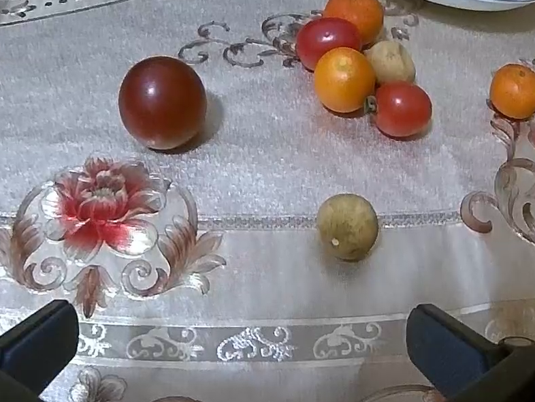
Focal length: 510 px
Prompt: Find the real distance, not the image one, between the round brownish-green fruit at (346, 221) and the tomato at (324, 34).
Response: 11 cm.

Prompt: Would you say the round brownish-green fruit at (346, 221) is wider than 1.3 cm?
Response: Yes.

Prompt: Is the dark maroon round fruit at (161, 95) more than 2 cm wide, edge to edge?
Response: Yes.

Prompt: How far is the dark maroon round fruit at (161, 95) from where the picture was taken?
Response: 22 cm.

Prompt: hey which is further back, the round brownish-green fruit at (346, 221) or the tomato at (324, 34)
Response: The tomato.

